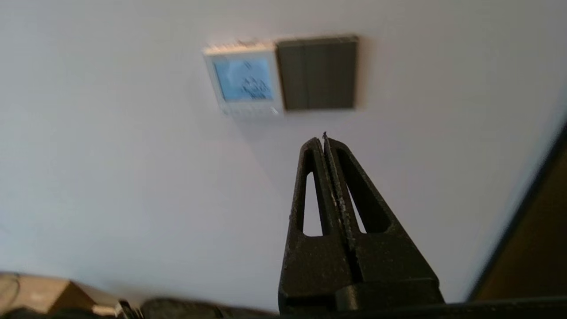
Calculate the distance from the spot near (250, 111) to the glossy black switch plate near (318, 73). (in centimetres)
10.3 cm
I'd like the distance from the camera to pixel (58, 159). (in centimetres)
53.2 cm
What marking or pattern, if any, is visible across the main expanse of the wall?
None; it is plain
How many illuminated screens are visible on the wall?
One screen
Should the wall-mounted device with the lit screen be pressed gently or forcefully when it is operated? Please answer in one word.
Gently
